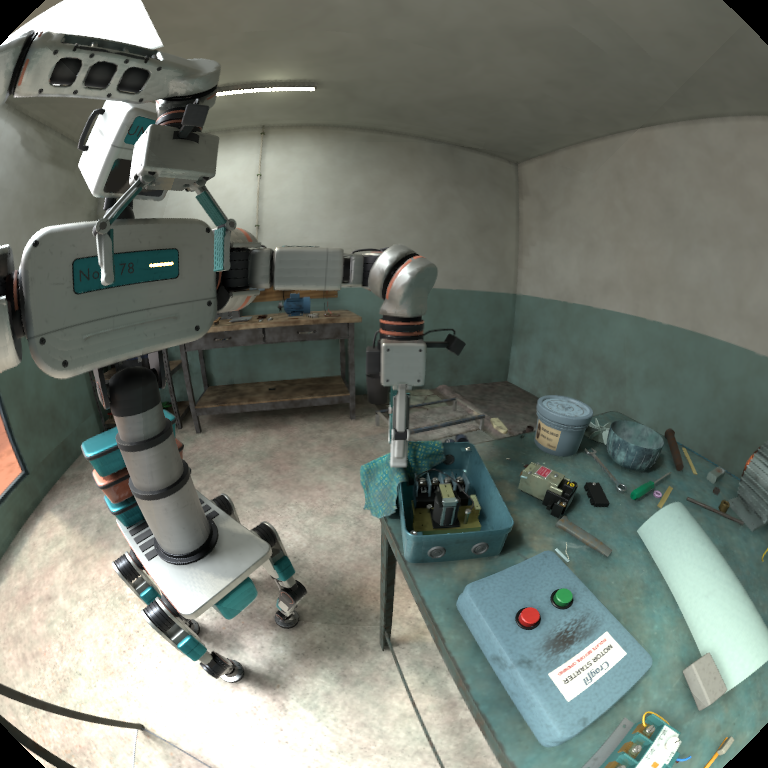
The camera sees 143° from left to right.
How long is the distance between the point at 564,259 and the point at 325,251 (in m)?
2.853

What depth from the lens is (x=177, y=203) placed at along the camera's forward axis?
2.042 m

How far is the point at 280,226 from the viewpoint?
7.965 feet

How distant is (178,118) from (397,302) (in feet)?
1.208

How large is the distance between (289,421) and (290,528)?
127.8cm

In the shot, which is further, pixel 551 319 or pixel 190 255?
pixel 551 319

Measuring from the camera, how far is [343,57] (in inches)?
45.78

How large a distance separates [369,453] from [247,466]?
0.856m

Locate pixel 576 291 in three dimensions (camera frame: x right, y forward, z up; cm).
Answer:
(184.1, 246.5, 88.5)

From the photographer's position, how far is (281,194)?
7.626 feet

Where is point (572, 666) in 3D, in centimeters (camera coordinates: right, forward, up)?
(18.5, 16.9, -27.7)

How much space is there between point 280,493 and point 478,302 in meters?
2.756

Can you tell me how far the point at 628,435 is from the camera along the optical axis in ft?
2.031

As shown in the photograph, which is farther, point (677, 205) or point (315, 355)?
point (315, 355)

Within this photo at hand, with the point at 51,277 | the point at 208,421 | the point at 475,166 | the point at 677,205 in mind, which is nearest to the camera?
the point at 51,277

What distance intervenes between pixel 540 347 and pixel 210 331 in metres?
3.172

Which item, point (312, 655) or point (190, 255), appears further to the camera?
point (312, 655)

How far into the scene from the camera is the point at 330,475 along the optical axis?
186.8cm

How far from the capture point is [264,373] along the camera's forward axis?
2.829 meters

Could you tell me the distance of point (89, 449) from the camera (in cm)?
52.3

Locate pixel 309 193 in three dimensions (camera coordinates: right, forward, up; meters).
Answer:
(-0.681, 2.393, 1.740)

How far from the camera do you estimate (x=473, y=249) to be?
301.4cm

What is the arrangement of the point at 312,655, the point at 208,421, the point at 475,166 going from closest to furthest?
the point at 312,655
the point at 208,421
the point at 475,166
